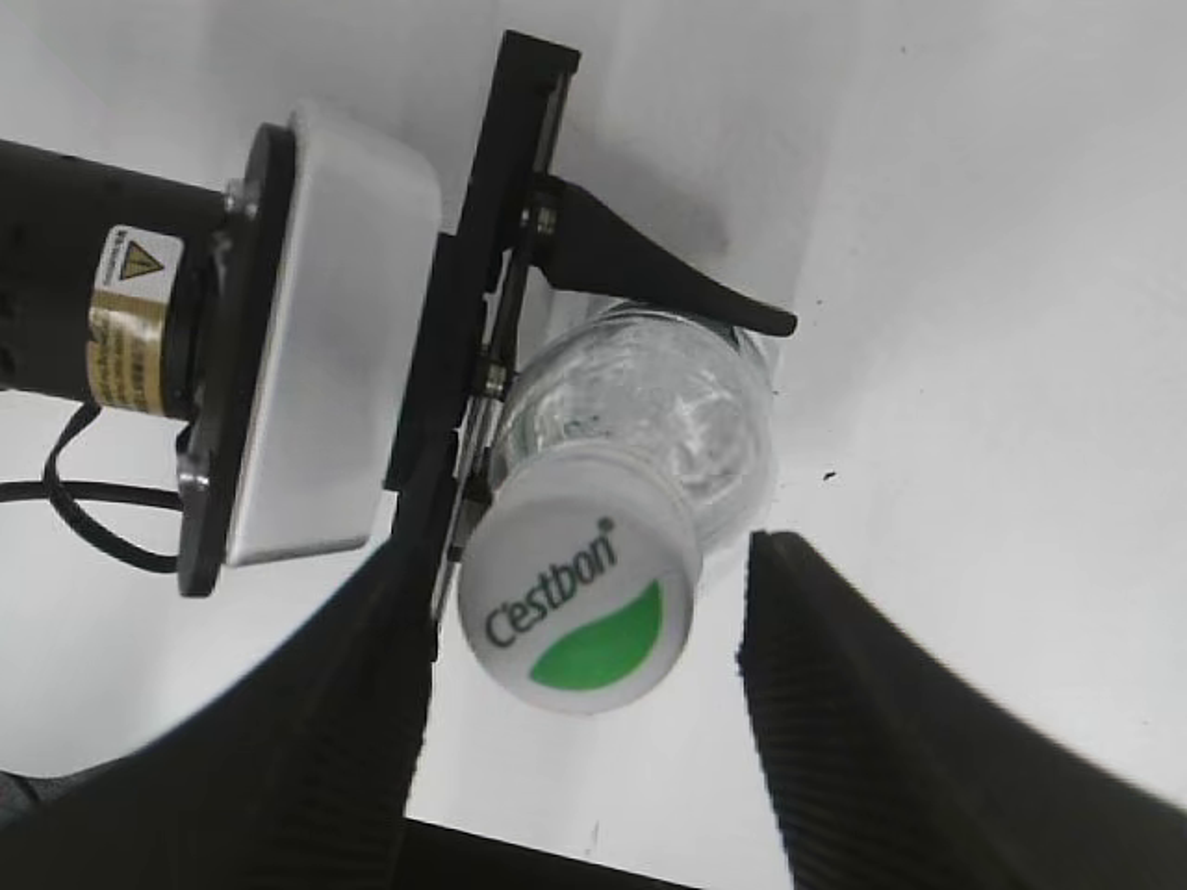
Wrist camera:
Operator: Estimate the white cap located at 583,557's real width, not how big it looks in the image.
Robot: Around 3.0 cm.
